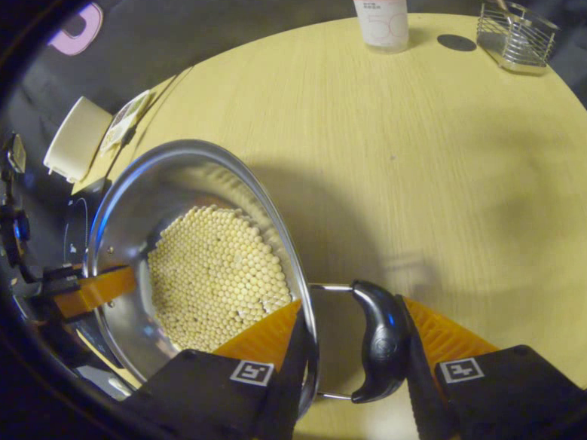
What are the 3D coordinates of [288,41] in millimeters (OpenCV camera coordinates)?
(-33, -337, 304)

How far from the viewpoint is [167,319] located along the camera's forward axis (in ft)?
0.77

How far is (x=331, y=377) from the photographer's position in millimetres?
154

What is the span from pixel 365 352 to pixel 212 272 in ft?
0.55

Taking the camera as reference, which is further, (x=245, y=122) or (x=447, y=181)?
(x=245, y=122)

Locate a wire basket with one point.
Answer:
(518,34)

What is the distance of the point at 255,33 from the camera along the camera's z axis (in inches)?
13.18

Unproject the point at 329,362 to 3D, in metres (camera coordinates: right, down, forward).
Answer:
(0.020, 0.127, 0.159)

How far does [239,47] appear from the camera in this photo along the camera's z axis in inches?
14.19

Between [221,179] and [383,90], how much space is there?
0.19 m

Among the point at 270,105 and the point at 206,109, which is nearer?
the point at 270,105

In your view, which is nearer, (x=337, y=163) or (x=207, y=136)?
(x=337, y=163)

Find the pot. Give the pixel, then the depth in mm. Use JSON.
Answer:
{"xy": [169, 170], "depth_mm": 194}

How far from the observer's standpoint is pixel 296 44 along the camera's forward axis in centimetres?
29.1

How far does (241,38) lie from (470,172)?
19.25 inches

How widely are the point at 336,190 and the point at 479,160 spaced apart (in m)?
0.13

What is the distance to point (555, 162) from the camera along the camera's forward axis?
0.12m

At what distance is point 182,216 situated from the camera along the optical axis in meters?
0.25

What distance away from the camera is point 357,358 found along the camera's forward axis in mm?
152
